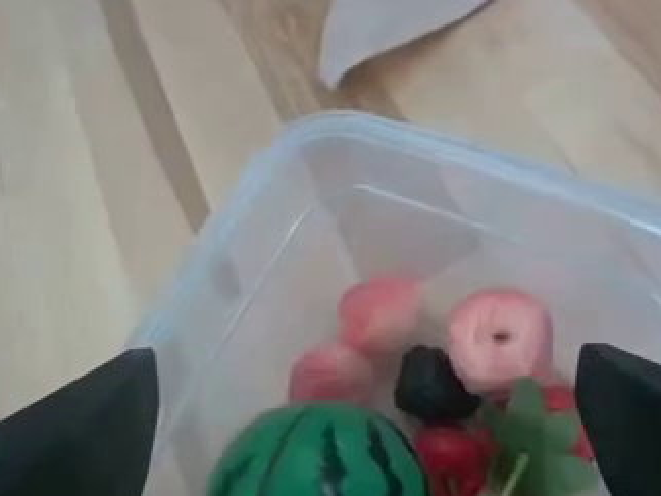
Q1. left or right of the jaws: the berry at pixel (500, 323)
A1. right

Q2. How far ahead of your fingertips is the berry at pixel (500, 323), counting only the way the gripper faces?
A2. 63 millimeters

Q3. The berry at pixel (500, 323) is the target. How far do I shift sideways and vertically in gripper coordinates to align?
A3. 41 millimeters to the right / 22 millimeters down

